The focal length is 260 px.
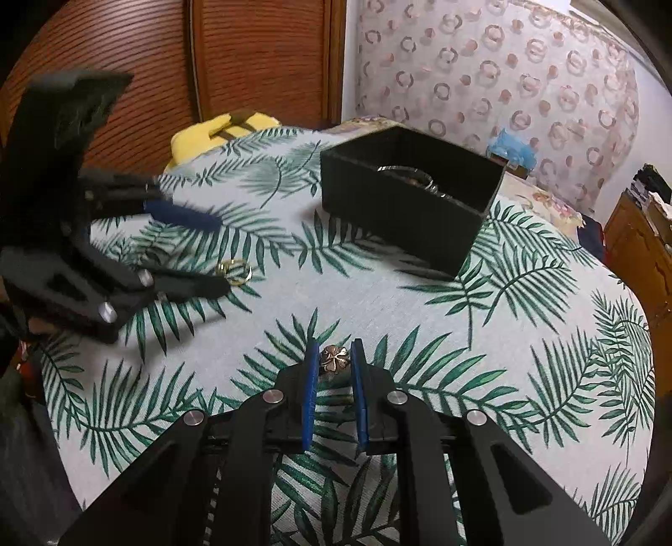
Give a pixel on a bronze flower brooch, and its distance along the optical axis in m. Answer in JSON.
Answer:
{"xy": [335, 358], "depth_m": 0.128}

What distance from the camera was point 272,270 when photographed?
177mm

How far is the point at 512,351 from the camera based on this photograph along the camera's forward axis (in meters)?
0.14

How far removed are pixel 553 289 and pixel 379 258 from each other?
0.16 metres

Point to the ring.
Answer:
[234, 270]

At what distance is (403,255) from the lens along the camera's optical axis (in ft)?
0.62

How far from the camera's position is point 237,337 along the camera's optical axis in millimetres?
143

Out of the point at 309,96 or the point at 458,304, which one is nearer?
the point at 458,304

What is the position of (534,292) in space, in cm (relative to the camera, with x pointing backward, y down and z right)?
(-16.6, 0.7, 16.3)

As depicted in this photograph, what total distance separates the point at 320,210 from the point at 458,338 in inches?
6.08

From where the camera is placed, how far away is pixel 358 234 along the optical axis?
20.2 cm

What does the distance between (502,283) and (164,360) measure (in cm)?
24.4

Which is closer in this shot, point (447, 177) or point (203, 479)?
point (203, 479)

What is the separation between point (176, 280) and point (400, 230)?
0.487 ft

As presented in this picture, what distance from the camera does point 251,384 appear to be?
12.5 centimetres

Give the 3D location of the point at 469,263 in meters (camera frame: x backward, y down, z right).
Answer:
(-0.185, -0.016, 0.107)

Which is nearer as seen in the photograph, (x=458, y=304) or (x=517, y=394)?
(x=517, y=394)

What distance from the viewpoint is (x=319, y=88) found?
3.438 feet

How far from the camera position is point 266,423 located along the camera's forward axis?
68mm
